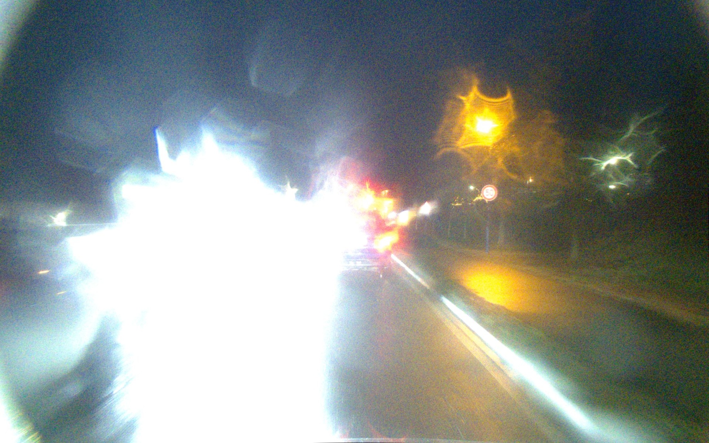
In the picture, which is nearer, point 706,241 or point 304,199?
point 304,199

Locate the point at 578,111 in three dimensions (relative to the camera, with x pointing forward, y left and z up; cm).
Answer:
(2124, -778, 361)

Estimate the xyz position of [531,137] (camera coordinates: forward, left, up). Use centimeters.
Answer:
(2323, -665, 299)

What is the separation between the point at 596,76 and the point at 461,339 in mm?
16595

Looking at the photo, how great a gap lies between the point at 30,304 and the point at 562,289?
10278mm

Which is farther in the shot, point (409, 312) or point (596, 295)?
point (596, 295)

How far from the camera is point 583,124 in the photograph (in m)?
21.1

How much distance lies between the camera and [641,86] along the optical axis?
21.3m

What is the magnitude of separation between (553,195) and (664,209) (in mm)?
5781

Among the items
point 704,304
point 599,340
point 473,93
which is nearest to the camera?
point 599,340

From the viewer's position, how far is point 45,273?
169 inches

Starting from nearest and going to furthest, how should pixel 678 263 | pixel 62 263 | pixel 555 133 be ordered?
1. pixel 62 263
2. pixel 678 263
3. pixel 555 133

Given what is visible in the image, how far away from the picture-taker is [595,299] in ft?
35.3

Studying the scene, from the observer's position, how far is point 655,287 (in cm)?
1370

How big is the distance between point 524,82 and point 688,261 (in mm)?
8146

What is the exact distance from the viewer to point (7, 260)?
3597mm

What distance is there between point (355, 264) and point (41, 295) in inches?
385

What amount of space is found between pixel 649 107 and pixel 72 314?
1885cm

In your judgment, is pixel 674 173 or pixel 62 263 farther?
pixel 674 173

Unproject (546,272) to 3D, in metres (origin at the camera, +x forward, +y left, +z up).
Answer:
(15.52, -4.85, -1.36)

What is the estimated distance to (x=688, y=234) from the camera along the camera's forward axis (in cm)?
1854

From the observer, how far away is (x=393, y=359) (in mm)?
6681

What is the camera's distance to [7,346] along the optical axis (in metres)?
3.67
